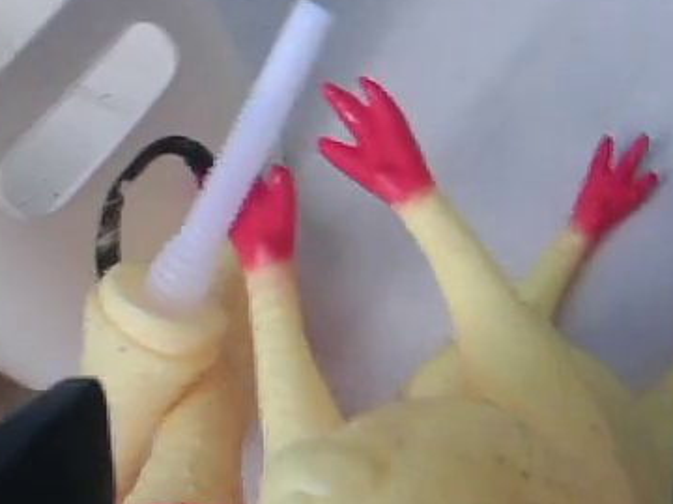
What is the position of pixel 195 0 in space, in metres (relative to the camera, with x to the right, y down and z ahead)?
(-0.052, -0.092, 0.336)

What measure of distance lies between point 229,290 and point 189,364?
0.137 ft

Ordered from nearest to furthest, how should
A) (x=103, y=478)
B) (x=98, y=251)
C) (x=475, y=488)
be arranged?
(x=103, y=478), (x=475, y=488), (x=98, y=251)

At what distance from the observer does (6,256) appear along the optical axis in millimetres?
304

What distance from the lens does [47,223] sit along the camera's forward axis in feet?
1.012

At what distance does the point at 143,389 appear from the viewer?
26.5cm

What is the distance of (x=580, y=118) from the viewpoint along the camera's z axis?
379mm

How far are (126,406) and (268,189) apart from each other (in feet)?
0.243

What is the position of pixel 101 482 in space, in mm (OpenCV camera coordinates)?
(-29, 28, 119)

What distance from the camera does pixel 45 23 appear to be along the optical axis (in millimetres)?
280

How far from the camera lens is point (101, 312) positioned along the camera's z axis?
0.266 m

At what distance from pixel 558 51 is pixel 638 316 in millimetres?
142

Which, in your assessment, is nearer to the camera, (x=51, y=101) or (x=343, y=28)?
(x=51, y=101)

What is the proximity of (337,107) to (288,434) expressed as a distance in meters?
0.097

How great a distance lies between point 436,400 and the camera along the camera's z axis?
0.618 feet

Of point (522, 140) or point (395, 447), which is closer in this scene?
point (395, 447)

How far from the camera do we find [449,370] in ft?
0.825

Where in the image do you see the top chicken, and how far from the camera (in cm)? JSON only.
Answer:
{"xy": [466, 465], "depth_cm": 16.9}
